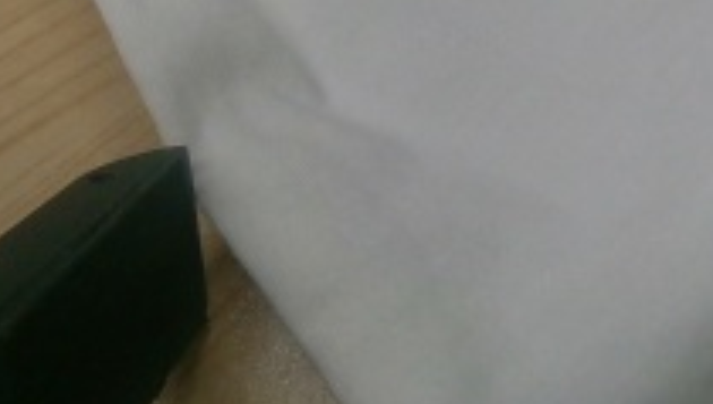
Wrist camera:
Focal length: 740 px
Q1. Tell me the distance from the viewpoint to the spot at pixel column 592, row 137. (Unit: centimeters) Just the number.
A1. 9.3

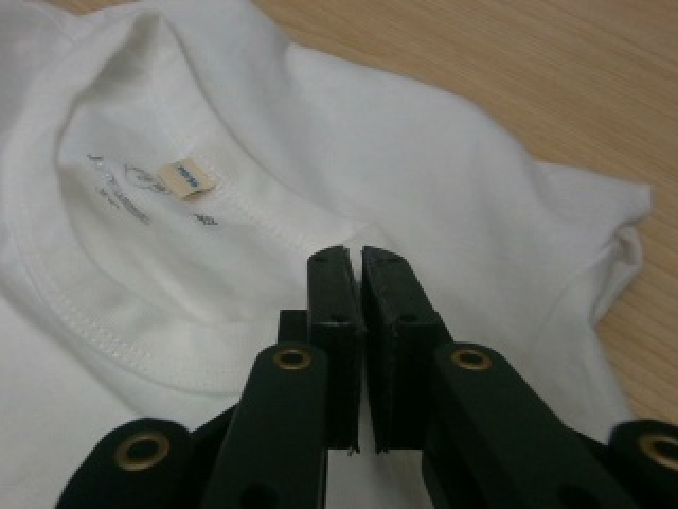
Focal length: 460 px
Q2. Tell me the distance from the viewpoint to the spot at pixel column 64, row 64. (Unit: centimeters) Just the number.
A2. 14.5

